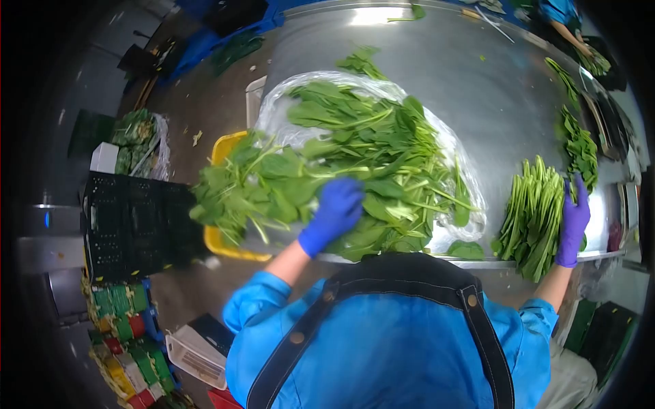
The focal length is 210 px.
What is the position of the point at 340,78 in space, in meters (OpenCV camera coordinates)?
(0.010, -0.413, 0.521)

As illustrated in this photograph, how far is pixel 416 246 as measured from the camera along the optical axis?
0.506 meters

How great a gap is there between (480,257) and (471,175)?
21.8 cm

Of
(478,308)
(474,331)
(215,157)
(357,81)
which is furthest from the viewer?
(215,157)

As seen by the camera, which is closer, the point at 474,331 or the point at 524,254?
the point at 474,331

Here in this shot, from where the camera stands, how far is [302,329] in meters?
0.202

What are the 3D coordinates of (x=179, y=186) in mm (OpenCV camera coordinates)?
(-1110, -222, 1165)

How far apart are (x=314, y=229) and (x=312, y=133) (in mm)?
318

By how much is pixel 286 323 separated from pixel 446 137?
21.75 inches

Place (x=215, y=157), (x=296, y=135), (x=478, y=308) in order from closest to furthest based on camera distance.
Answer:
(x=478, y=308)
(x=296, y=135)
(x=215, y=157)

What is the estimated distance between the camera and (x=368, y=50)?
53.4 cm

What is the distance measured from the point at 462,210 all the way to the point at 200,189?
3.492 ft

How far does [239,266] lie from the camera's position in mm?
1491

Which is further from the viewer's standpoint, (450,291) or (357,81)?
(357,81)

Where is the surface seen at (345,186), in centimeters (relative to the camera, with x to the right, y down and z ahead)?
(1.5, -5.8, 37.9)

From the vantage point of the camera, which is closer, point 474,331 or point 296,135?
point 474,331

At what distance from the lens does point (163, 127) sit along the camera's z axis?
1520 millimetres

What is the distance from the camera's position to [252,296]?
1.031 feet

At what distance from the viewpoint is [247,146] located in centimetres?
54.8

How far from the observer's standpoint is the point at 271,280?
0.354 m

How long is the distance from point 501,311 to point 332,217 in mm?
319

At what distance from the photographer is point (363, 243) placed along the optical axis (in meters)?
0.508

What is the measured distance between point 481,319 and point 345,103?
1.842ft
